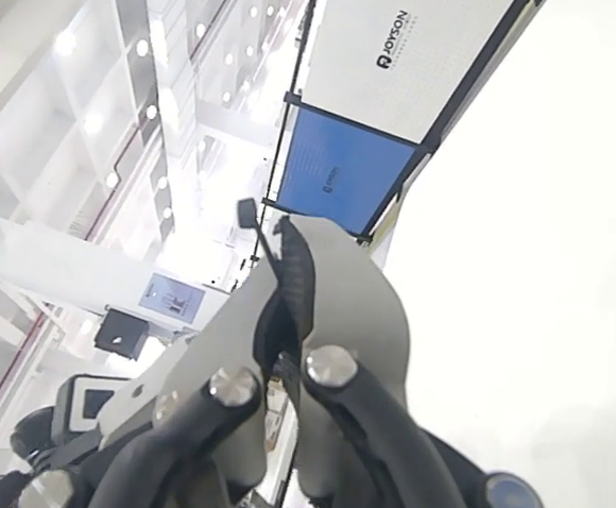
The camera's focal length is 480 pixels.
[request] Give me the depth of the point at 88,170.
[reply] From the lens, the point at 88,170 is about 204.0 inches away.
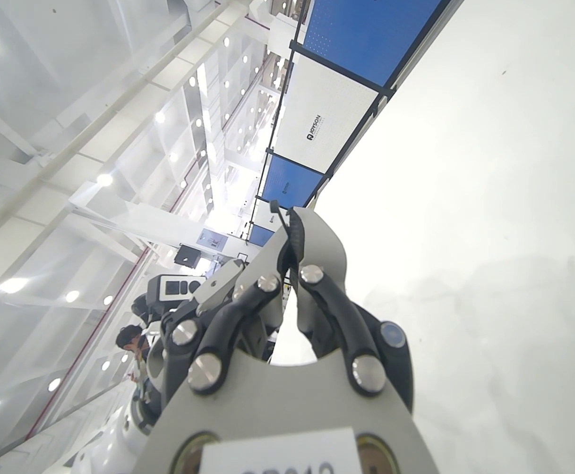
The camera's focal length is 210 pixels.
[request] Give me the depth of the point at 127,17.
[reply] From the lens, the point at 127,17 is about 127.0 inches away.
